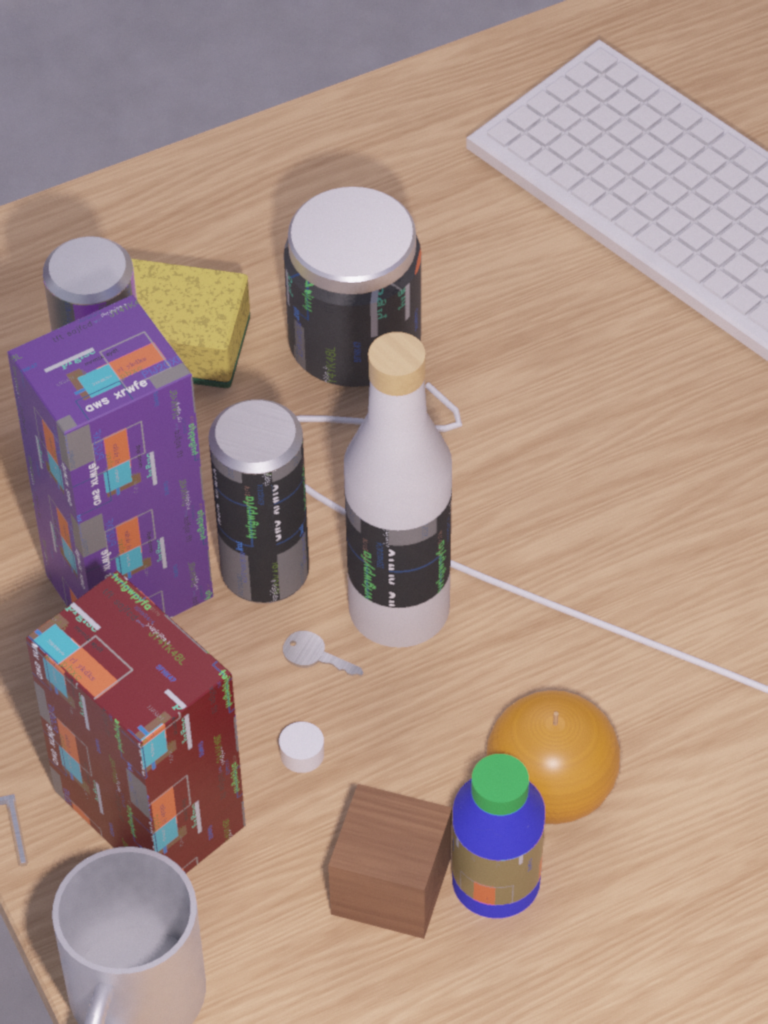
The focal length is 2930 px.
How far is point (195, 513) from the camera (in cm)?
166.7
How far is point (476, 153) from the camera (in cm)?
194.9
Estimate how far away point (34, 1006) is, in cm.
250.7
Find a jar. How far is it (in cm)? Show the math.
Location: (350, 281)
Edge pixels: (352, 187), (352, 386)
Apparent size = 386 - 187 = 199 px
True size ≈ 12.4 cm
Depth = focal length · true size / apparent size = 2930 · 12.4 / 199 = 182.6 cm
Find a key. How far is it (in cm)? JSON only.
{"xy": [314, 653], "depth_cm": 171.0}
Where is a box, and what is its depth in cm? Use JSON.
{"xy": [138, 725], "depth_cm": 150.1}
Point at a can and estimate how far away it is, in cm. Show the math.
Location: (260, 500)
Edge pixels: (215, 505), (305, 497)
Apparent size = √((305 - 215)² + (505 - 497)²) = 90 px
True size ≈ 5.1 cm
Depth = focal length · true size / apparent size = 2930 · 5.1 / 90 = 166.0 cm
